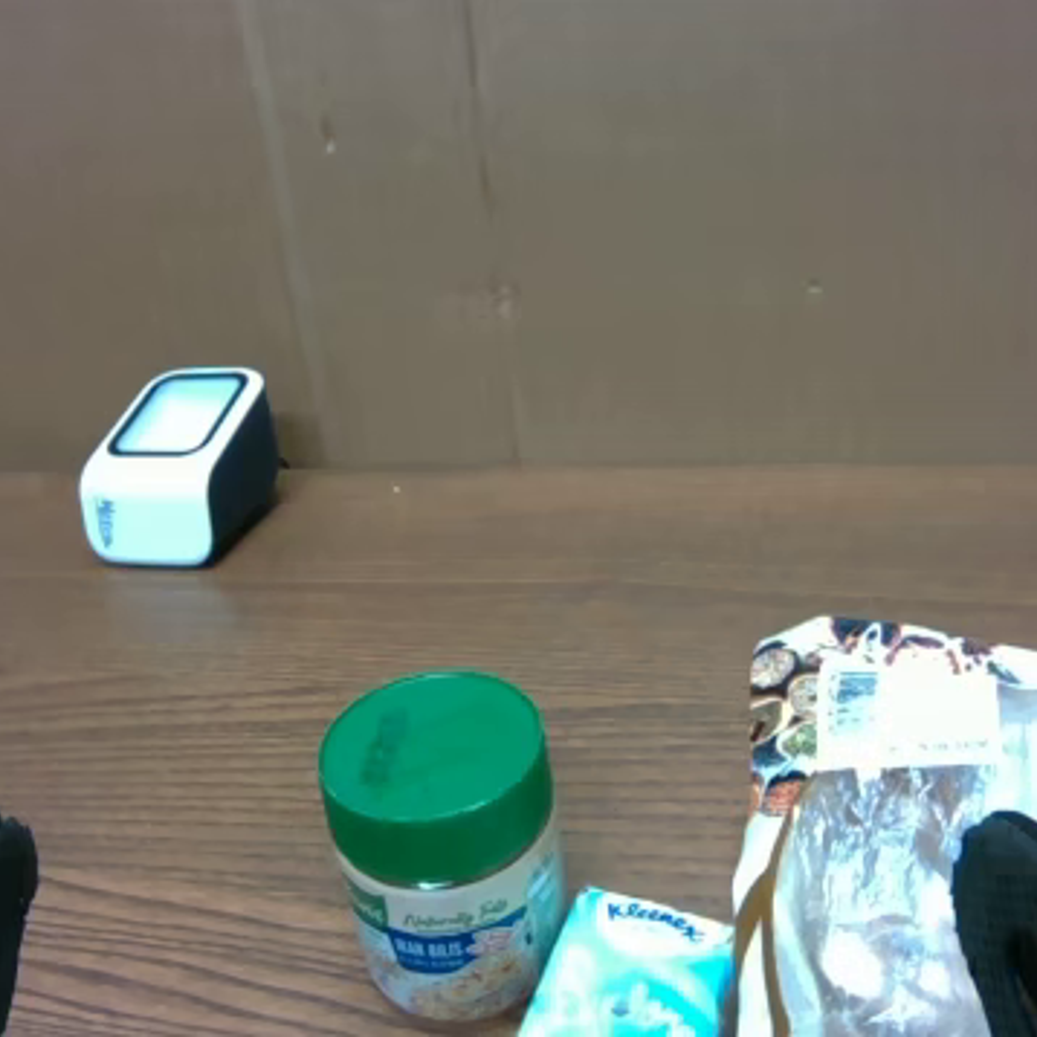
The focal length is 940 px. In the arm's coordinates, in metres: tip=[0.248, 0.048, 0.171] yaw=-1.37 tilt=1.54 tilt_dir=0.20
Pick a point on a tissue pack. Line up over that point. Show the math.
Tissue pack: at (624, 974)
Where the gripper would land: below the picture
Error right in the picture: about 0.013 m
Error up in the picture: about 0.105 m
Picture right, in the arm's axes = (cos(yaw), sin(yaw)) = (cos(-1.37), sin(-1.37)) = (0.199, -0.980)
Picture up, in the arm's axes = (-sin(yaw), cos(yaw)) = (0.980, 0.199)
Move = error right * picture right + error up * picture up = 0.013 * (0.199, -0.980) + 0.105 * (0.980, 0.199) = (0.105, 0.008) m
Target = tip + move = (0.248, 0.048) + (0.105, 0.008) = (0.353, 0.056) m
Distance to move = sqrt(0.105^2 + 0.008^2) = 0.105 m
Lined up already (within 0.02 m)? 0.105 >= 0.02, so no
